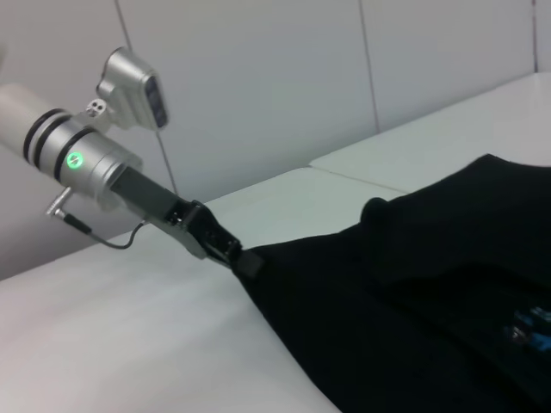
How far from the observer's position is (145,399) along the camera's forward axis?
1.322 ft

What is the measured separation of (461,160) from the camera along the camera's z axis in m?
0.72

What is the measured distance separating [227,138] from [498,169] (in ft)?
1.40

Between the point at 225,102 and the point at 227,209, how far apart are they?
198mm

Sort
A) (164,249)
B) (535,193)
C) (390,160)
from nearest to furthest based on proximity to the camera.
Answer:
1. (535,193)
2. (164,249)
3. (390,160)

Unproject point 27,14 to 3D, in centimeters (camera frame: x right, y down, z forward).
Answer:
(-34.0, -26.1, 70.8)

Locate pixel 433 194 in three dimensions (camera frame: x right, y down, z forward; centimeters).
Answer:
(17.8, -1.6, 61.3)

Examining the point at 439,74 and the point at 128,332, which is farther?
the point at 439,74

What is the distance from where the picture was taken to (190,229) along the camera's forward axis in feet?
1.46

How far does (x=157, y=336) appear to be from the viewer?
482 mm

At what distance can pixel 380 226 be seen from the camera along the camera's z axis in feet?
1.83

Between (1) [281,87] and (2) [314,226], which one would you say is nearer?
(2) [314,226]

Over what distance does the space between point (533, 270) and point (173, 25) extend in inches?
23.97

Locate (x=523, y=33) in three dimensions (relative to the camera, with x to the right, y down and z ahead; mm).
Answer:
(493, -353, 1070)

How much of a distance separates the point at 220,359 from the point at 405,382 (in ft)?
0.50

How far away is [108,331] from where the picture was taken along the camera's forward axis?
511 millimetres

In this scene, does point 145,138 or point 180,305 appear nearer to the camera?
point 180,305

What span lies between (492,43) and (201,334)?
87.4 centimetres

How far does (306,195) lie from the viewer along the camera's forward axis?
0.73 meters

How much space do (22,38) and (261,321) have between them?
53.1 centimetres

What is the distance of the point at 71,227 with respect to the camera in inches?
31.39

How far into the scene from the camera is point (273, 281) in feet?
1.61

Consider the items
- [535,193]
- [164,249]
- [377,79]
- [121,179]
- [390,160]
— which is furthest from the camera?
[377,79]
